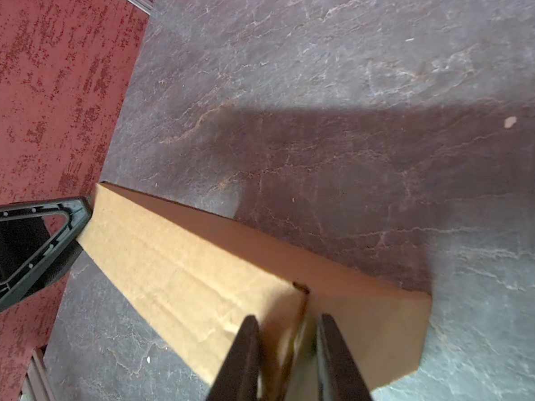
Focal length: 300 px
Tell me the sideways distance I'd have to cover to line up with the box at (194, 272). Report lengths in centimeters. Just about 3.6cm to the left.
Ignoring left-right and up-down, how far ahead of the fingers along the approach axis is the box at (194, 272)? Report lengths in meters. 0.033m more.
